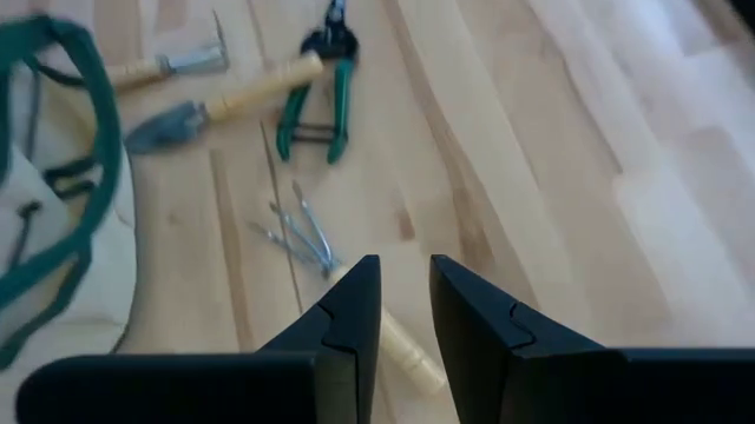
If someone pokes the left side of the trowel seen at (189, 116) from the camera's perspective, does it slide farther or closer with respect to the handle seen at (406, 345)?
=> closer
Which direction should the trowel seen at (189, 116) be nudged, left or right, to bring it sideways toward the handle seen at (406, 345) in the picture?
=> right
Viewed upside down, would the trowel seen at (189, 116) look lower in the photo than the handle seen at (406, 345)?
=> yes
